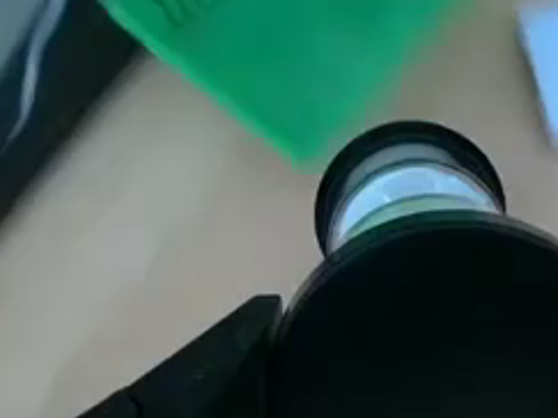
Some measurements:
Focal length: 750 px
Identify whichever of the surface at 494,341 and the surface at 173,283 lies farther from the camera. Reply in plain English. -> That would be the surface at 173,283.
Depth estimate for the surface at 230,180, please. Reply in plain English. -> Depth: 34.0 centimetres.
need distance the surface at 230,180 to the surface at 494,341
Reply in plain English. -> approx 26.0 centimetres
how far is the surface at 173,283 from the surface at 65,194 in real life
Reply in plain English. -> 6.4 centimetres or so.
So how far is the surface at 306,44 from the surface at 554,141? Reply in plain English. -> roughly 12.1 centimetres
